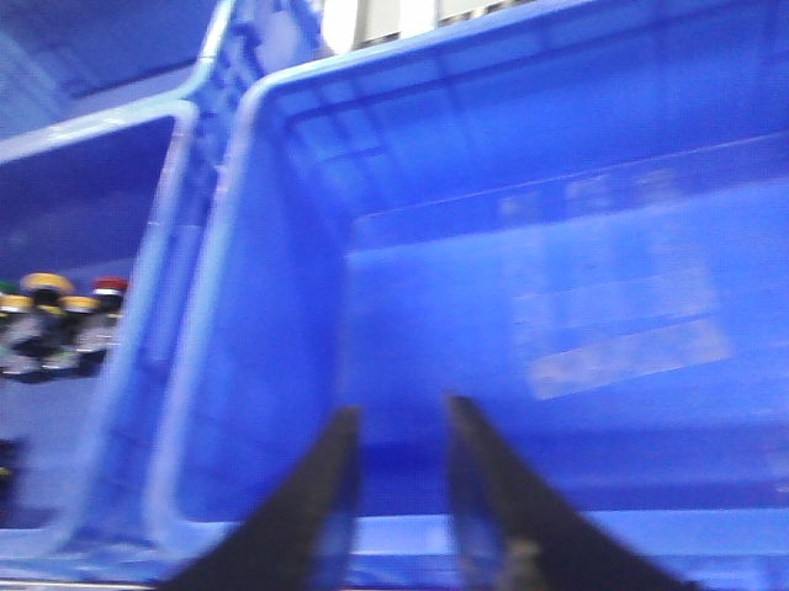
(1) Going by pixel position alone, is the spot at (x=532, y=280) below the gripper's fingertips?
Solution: no
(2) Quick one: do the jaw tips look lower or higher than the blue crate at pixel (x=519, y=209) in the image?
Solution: lower
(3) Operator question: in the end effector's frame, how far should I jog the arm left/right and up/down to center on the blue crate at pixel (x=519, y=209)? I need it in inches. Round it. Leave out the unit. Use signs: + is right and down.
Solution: 4, 2
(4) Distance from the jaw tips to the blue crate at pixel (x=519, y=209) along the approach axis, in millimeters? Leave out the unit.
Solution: 399
